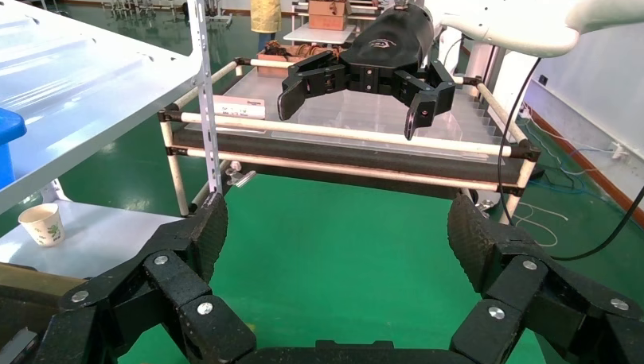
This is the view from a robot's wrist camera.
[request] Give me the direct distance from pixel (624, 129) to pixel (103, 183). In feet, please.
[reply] 10.8 feet
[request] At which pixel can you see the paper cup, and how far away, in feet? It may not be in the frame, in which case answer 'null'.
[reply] (42, 224), 2.5 feet
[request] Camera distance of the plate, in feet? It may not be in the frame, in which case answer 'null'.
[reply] null
